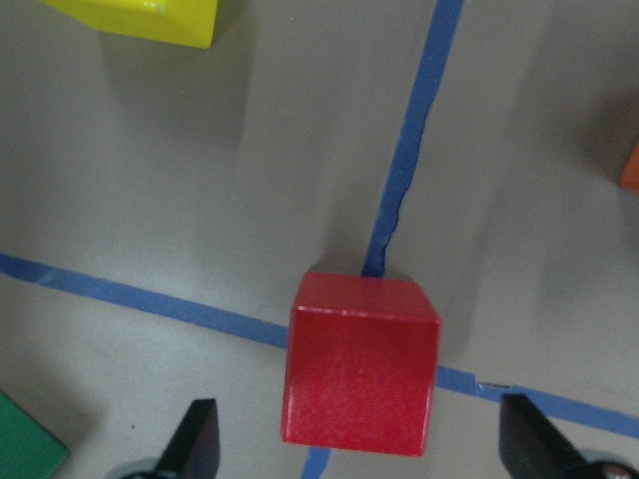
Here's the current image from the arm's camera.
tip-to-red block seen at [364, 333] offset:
right 0 cm, up 3 cm, back 1 cm
